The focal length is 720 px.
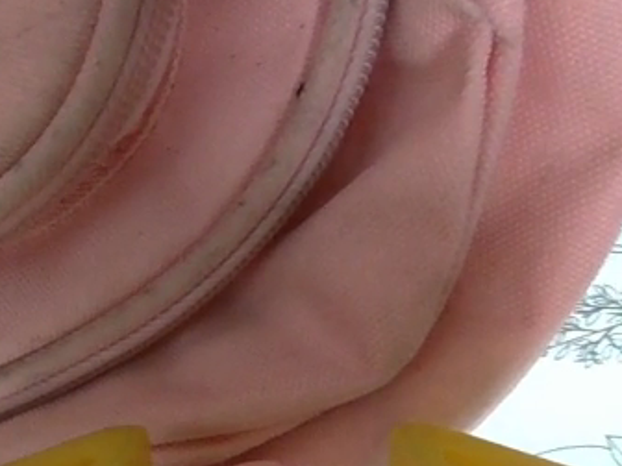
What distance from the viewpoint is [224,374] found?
0.103 meters

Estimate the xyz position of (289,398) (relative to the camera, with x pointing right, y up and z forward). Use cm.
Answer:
(-0.3, -2.3, 10.0)

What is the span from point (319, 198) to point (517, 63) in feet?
0.107

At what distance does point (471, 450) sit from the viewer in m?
0.084

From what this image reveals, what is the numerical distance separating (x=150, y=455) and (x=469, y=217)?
0.179 feet

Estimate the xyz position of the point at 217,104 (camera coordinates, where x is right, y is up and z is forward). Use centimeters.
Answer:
(-1.3, 1.8, 9.8)

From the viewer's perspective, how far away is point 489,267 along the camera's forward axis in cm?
10.0

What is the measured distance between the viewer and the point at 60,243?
109 mm

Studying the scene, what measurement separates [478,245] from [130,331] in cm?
5.3

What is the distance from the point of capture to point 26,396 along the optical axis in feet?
0.376

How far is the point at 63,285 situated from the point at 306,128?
0.046 metres

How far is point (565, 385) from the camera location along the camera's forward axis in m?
0.145

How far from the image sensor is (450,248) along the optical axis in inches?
3.70

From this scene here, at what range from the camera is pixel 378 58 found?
94mm

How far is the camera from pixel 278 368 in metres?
0.101

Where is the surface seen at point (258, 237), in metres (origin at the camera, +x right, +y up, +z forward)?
(-0.008, -0.001, 0.103)

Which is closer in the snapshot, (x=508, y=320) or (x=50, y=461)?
(x=50, y=461)

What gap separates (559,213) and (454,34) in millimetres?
28

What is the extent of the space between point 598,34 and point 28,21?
0.070 metres

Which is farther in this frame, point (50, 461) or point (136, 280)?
point (136, 280)
